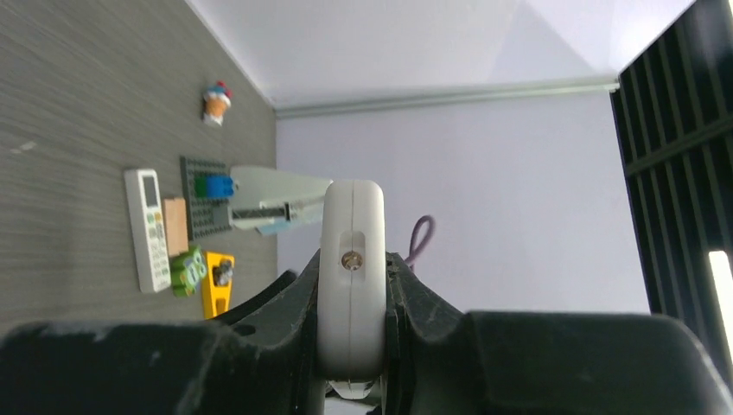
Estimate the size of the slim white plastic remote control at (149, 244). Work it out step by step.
Actual size ≈ 15.0 cm
Edges: (139, 169), (156, 292)
Apparent size = sqrt((156 - 139)^2 + (292 - 169)^2) = 124 px
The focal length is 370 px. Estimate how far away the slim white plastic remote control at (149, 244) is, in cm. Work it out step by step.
Distance = focal length * actual size / apparent size = 370 * 15.0 / 124 = 44.8 cm
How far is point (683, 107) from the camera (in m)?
2.19
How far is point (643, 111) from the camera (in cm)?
246.6
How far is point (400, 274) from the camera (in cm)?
11.3
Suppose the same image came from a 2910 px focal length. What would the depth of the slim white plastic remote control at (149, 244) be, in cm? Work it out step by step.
Distance = focal length * actual size / apparent size = 2910 * 15.0 / 124 = 352.0 cm
